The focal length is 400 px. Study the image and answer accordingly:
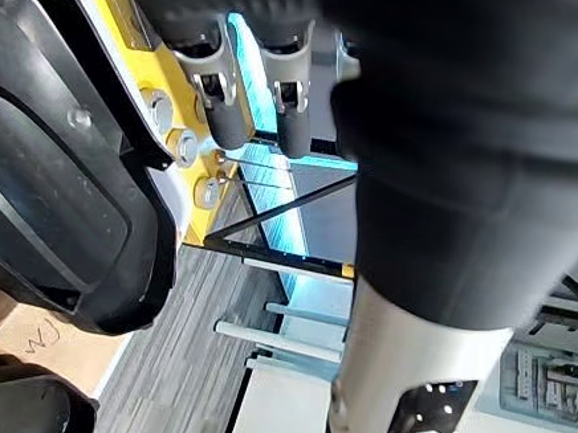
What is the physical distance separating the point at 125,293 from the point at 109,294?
23mm

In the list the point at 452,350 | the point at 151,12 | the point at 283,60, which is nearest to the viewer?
the point at 452,350

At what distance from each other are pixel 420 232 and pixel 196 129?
0.906 meters

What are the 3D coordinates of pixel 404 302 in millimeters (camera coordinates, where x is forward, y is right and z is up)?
(72, 22, -16)

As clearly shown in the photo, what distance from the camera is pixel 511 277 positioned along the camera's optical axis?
0.062 metres

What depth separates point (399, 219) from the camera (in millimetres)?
66

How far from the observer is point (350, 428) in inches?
3.73

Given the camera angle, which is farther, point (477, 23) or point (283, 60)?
point (283, 60)

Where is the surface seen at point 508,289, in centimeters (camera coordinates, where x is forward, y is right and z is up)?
(6.3, 3.7, -1.2)

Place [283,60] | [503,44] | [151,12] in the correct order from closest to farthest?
[503,44]
[151,12]
[283,60]

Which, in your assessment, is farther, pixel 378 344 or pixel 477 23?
pixel 378 344

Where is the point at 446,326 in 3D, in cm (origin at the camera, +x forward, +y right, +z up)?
(7.0, 2.9, -2.0)

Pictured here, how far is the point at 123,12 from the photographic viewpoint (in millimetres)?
665

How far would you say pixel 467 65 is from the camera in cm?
5.0

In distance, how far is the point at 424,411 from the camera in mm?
82

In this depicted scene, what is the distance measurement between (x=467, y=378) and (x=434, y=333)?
0.051 feet

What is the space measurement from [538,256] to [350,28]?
0.151ft

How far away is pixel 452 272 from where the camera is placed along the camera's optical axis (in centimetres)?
6.4

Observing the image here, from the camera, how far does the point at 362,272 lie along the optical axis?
0.261ft

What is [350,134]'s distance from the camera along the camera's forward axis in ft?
0.224
